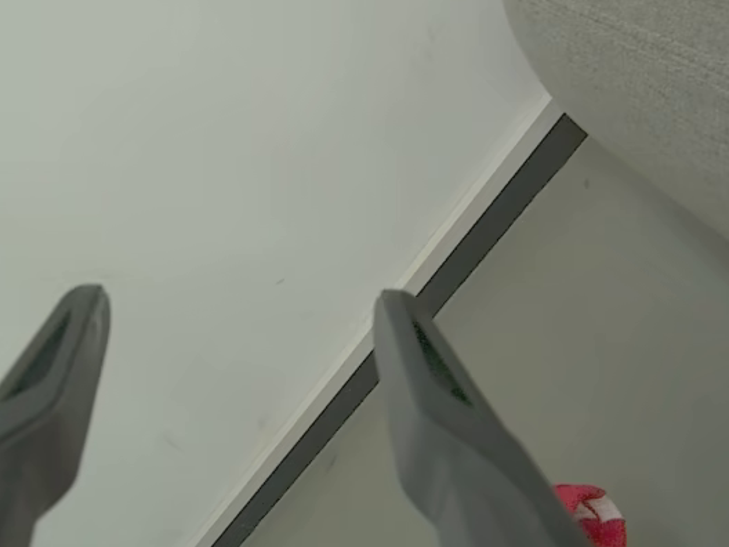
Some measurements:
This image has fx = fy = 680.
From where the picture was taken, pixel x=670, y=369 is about 60.3 cm away.
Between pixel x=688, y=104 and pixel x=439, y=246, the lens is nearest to pixel x=688, y=104.
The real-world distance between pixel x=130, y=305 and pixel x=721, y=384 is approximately 56.8 cm.
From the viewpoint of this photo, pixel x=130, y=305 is 73.4 cm away.
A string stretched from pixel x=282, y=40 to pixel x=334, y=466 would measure 55.5 cm.
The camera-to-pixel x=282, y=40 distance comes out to 62.4 cm.
